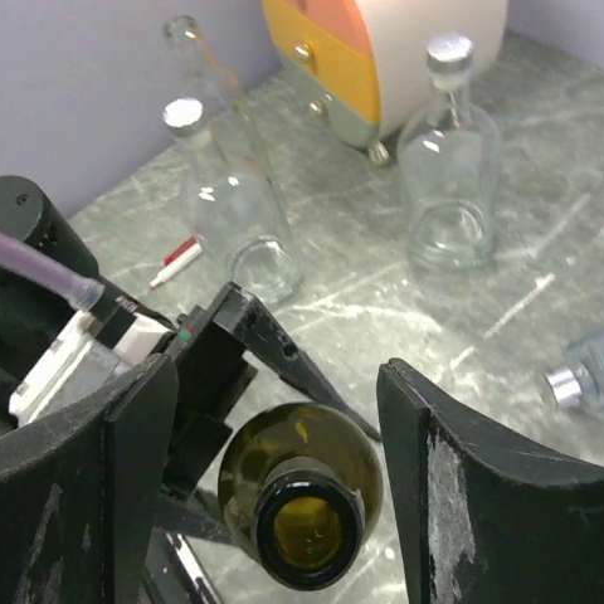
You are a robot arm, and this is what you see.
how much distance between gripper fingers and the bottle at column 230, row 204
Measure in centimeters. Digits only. 37.2
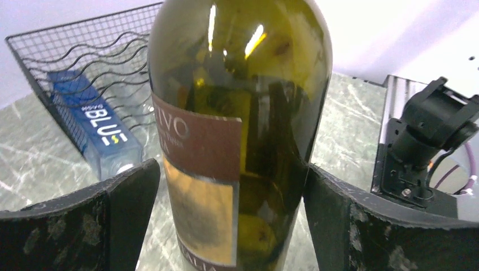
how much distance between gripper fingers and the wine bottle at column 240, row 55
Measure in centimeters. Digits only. 8.6
